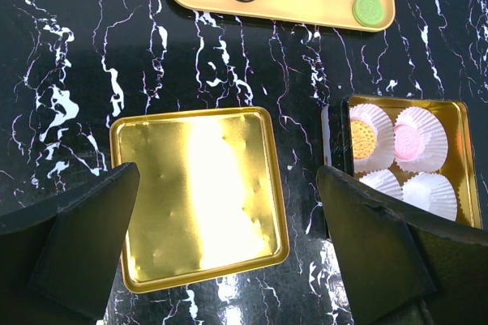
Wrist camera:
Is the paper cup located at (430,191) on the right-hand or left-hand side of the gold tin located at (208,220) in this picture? Right
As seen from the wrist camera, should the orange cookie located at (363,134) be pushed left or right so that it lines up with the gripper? Left
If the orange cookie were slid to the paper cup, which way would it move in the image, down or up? Down
